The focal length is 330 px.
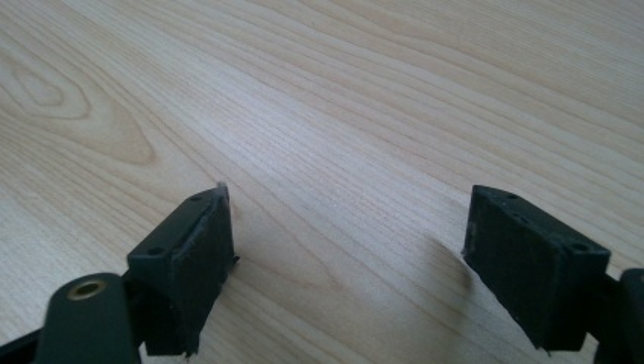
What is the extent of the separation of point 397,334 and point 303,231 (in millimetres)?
47

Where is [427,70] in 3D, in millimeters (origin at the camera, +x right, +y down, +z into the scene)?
(53, -56, 166)

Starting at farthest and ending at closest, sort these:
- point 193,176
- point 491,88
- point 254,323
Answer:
point 491,88 > point 193,176 > point 254,323

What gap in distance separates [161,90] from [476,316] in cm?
15.8

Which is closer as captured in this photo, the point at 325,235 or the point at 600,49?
the point at 325,235

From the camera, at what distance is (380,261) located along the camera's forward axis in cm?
11.7

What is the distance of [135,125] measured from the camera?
0.462 ft

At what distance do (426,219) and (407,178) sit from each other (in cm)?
1.8

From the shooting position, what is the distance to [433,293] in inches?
4.45

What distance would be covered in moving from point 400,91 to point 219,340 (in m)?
0.128

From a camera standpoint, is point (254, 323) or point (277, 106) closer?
point (254, 323)

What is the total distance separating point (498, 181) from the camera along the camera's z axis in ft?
0.450

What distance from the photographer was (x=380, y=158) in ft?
0.455

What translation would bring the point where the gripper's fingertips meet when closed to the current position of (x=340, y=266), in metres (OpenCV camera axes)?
(-0.002, 0.023, 0.003)

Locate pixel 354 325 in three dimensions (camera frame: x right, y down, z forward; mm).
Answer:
(11, 47, 107)

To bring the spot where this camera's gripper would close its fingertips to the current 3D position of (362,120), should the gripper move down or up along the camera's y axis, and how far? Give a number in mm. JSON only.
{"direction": "up", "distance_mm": 34}

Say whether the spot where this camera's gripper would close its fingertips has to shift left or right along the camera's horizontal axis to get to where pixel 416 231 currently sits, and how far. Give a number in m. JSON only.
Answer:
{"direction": "right", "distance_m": 0.027}

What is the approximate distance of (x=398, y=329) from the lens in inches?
4.19

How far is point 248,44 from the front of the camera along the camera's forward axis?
168 millimetres

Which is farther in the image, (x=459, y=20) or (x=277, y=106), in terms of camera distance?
(x=459, y=20)

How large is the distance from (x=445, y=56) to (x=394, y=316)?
13.3cm

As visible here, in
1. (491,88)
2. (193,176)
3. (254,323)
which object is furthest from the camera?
(491,88)

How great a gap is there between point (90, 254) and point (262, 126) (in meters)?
0.079

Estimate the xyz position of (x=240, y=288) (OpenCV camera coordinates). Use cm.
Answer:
(-2.7, 3.6, 11.0)

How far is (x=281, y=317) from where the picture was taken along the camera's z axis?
0.106m

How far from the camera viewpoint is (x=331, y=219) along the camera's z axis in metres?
0.124

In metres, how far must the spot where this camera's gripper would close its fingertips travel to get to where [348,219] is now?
0.014
